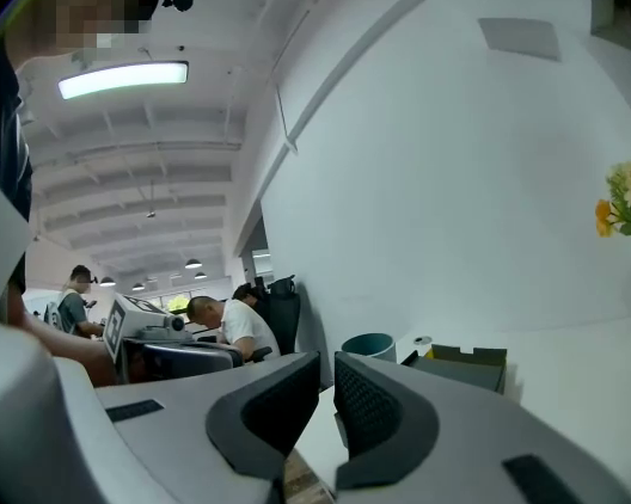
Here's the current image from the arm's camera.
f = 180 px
Operator: farther from camera: the spot at [324, 220] than the spot at [411, 277]? Write 1 for yes and 0 for no.
Robot: 1
Operator: camera to the spot at [285, 313] distance pls
No need to be exact.
Robot: Roughly 134 cm from the viewpoint.
Operator: Compute the depth of the spot at [298, 303] in camera coordinates. No need to be exact.
Robot: 125 cm.
Operator: Compute the depth of the spot at [342, 182] in camera coordinates. No need to be exact.
Robot: I'd say 90 cm.
Operator: Calculate the distance from the spot at [298, 303] to the spot at [324, 159]. No need to be exact.
Robot: Best guess: 96 cm.
Operator: What's the distance to the spot at [324, 159] from the camera position? No need to be exact.
Robot: The depth is 99 cm.
Operator: What's the distance to the spot at [225, 337] from the camera position? No need to be exact.
Robot: The spot at [225, 337] sits about 97 cm away.
